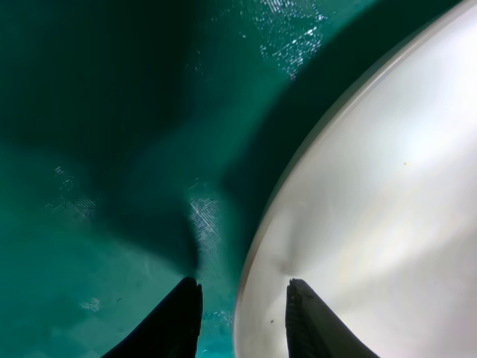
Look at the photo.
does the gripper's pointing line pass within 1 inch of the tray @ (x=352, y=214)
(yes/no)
No
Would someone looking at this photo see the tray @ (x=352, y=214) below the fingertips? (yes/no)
No.
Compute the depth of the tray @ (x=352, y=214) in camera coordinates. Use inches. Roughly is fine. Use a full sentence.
The range from the camera to the tray @ (x=352, y=214) is 4 inches.
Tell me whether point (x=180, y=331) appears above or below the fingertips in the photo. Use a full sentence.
In the photo, point (x=180, y=331) is below the fingertips.
